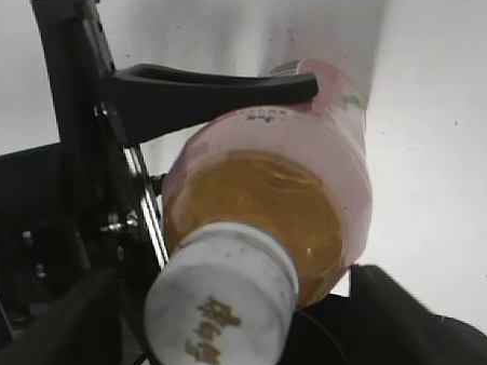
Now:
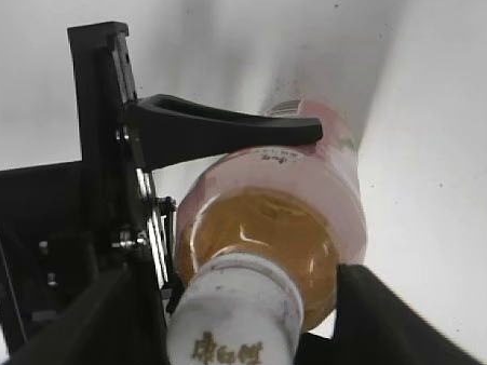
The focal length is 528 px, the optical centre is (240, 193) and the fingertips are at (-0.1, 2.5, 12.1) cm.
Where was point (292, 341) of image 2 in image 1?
[283, 318]
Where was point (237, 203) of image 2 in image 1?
[220, 170]
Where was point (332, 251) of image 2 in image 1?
[330, 214]
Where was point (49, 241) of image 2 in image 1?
[32, 231]
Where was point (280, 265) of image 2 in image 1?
[270, 234]
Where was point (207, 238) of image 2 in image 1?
[191, 211]
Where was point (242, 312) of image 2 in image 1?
[221, 288]
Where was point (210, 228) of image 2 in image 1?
[193, 200]
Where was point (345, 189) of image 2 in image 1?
[344, 146]
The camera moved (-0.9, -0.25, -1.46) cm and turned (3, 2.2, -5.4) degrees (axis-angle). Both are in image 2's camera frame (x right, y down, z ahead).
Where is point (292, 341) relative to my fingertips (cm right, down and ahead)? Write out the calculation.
Match in image 1: (283, 318)
Lens distortion: small
Without the rotation = (283, 318) rotated by (-3, -2.2, 5.4) degrees = (250, 350)
Parallax in x = 250 − 292 = -42 px
Pixels from centre = 250 − 240 = 10 px
Depth = (focal length × move right − pixels from centre × move ahead) ÷ parallax = (528 × (-0.9) − 10 × (-1.46)) ÷ (-42) = (-475.2 − (-14.6)) ÷ (-42) = -460.6 ÷ (-42) = 11.0 cm
Right of the camera = (x − centre x) × depth ÷ focal length = (292 − 240) × 11.0 ÷ 528 = 1.1 cm
Down from the camera = (y − centre y) × depth ÷ focal length = (341 − 193) × 11.0 ÷ 528 = 3.1 cm
From the fingertips = (right, down, depth) − fingertips = (1.1, 3.1, 11.0) − (-0.1, 2.5, 12.1) = (1.2, 0.6, -1.1) cm
Would closing now pinch that exact spot? yes
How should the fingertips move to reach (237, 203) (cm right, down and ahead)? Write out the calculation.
Match in image 1: (220, 170)
Lens distortion: small
Without the rotation = (220, 170) rotated by (-3, -2.2, 5.4) degrees = (201, 195)
Parallax in x = 201 − 237 = -36 px
Pixels from centre = 201 − 240 = -39 px
Depth = (focal length × move right − pixels from centre × move ahead) ÷ parallax = (528 × (-0.9) − (-39) × (-1.46)) ÷ (-36) = (-475.2 − 56.94) ÷ (-36) = -532.14 ÷ (-36) = 14.8 cm
Right of the camera = (x − centre x) × depth ÷ focal length = (237 − 240) × 14.8 ÷ 528 = -0.1 cm
Down from the camera = (y − centre y) × depth ÷ focal length = (203 − 193) × 14.8 ÷ 528 = 0.3 cm
From the fingertips = (right, down, depth) − fingertips = (-0.1, 0.3, 14.8) − (-0.1, 2.5, 12.1) = (0.0, -2.2, 2.7) cm
Would closing now pinch that exact spot? no
